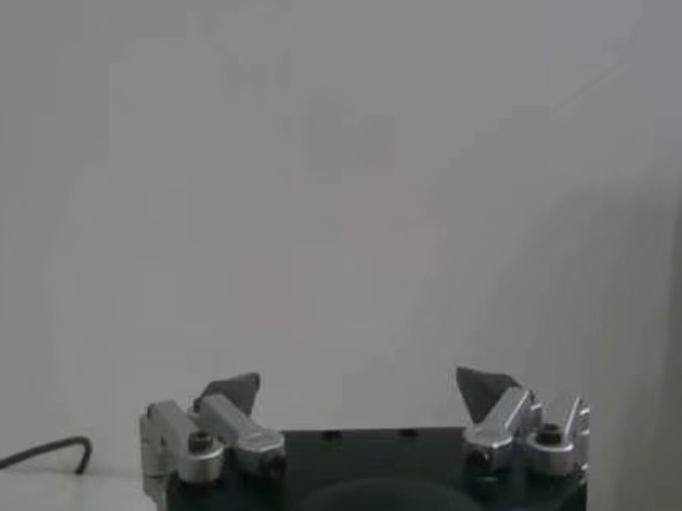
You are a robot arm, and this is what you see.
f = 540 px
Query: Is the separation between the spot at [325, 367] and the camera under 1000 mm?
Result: Yes
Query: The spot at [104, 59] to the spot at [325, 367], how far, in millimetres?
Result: Approximately 400 mm
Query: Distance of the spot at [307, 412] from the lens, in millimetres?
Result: Approximately 574 mm
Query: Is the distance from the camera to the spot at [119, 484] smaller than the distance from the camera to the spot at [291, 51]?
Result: Yes
